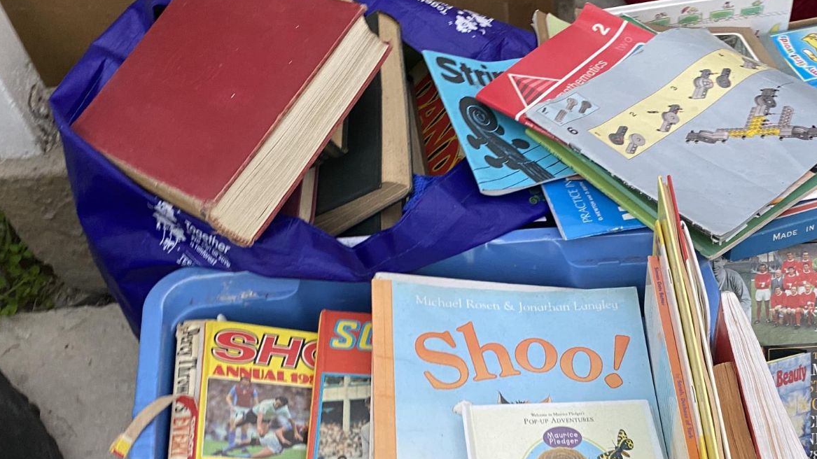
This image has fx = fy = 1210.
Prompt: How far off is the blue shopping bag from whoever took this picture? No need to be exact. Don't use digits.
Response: One hundred centimetres

